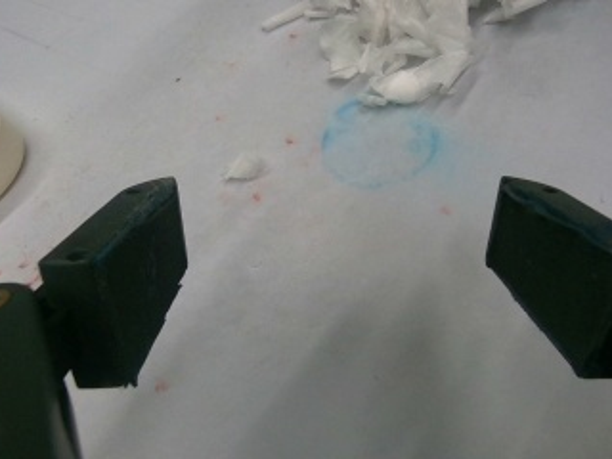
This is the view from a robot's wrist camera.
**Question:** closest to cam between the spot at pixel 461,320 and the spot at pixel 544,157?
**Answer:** The spot at pixel 461,320

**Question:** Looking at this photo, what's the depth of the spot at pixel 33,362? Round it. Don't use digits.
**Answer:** Two inches

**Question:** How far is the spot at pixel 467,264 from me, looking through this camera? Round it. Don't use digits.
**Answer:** Five inches

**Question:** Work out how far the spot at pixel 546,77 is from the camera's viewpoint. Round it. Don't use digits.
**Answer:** Six inches

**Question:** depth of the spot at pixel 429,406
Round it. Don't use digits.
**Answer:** Four inches

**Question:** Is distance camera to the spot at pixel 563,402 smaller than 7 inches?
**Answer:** Yes

